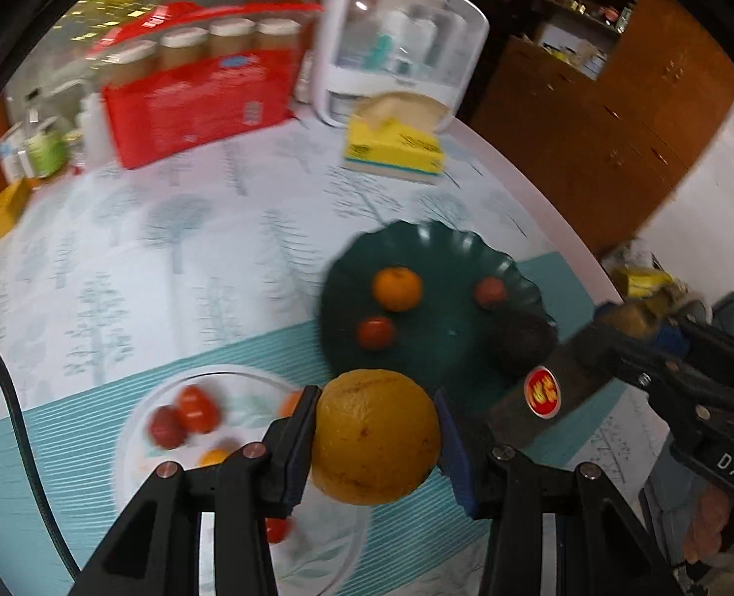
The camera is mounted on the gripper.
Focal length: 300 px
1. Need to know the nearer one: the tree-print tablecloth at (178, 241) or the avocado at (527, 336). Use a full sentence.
Checking the tree-print tablecloth at (178, 241) against the avocado at (527, 336), the one with less depth is the avocado.
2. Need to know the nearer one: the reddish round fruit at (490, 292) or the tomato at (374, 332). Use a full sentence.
Checking the reddish round fruit at (490, 292) against the tomato at (374, 332), the one with less depth is the tomato.
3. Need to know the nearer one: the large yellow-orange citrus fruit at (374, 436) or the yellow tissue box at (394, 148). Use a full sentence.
Checking the large yellow-orange citrus fruit at (374, 436) against the yellow tissue box at (394, 148), the one with less depth is the large yellow-orange citrus fruit.
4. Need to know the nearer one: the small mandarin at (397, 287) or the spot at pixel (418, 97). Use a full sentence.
Checking the small mandarin at (397, 287) against the spot at pixel (418, 97), the one with less depth is the small mandarin at (397, 287).
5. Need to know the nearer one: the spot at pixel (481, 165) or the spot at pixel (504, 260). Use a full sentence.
Checking the spot at pixel (481, 165) against the spot at pixel (504, 260), the one with less depth is the spot at pixel (504, 260).
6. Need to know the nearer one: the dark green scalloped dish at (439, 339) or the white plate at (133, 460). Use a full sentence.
Checking the dark green scalloped dish at (439, 339) against the white plate at (133, 460), the one with less depth is the white plate.
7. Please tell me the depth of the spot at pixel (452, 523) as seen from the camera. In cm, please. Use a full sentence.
The distance from the camera to the spot at pixel (452, 523) is 17.9 cm.
